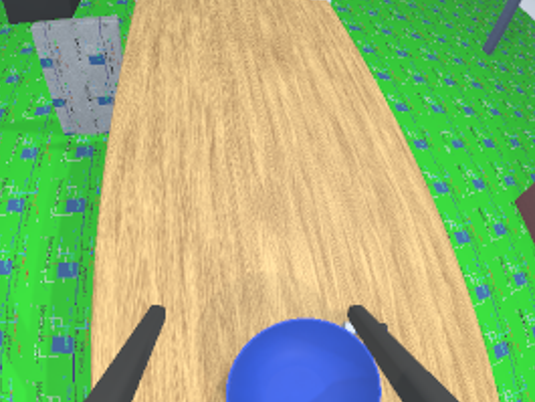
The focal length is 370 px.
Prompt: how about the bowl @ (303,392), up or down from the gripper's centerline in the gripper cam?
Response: Down.

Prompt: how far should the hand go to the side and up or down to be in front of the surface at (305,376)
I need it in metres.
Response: Right by 0.081 m, down by 0.224 m.

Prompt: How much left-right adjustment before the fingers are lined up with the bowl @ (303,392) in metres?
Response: Right by 0.077 m.

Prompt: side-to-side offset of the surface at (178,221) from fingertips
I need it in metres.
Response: Left by 0.097 m.

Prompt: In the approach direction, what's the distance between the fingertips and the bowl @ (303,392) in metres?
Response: 0.256 m.

